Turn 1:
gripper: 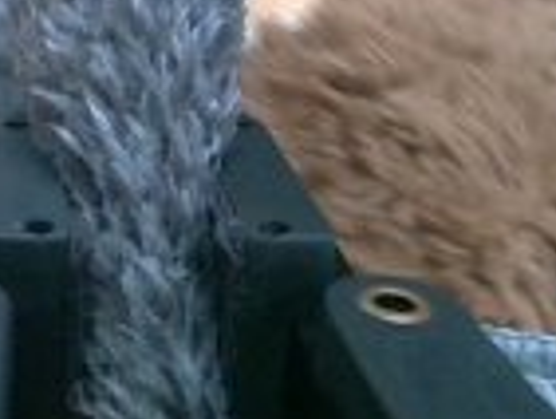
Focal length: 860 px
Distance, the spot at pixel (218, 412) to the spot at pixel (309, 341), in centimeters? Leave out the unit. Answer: 1.2
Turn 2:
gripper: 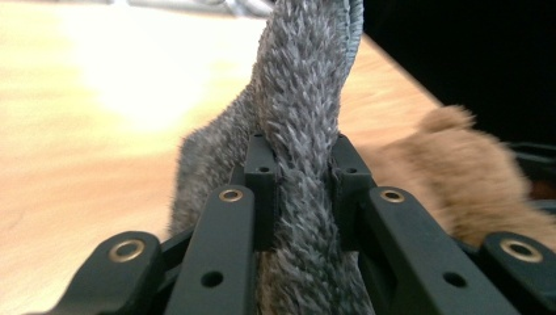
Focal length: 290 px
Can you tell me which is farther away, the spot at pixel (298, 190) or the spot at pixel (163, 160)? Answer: spot at pixel (163, 160)
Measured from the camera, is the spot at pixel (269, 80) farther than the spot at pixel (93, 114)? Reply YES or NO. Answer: NO.
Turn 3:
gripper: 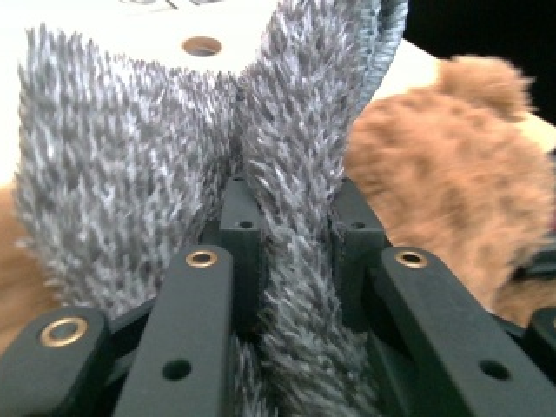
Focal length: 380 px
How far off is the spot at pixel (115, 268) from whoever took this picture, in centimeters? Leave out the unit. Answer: 11.0
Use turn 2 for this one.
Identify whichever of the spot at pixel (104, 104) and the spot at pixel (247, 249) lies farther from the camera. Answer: spot at pixel (104, 104)
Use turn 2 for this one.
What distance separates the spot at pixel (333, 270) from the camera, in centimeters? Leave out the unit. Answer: 8.4
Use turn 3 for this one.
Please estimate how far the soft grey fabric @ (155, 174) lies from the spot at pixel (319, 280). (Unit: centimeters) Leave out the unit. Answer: 6.7
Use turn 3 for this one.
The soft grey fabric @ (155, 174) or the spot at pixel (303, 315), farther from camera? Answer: soft grey fabric @ (155, 174)
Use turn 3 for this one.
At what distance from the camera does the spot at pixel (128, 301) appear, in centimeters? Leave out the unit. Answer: 10.9
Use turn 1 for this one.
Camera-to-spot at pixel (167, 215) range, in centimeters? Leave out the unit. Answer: 9.0
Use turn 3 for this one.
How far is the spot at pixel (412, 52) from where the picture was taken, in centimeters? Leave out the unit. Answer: 46.7
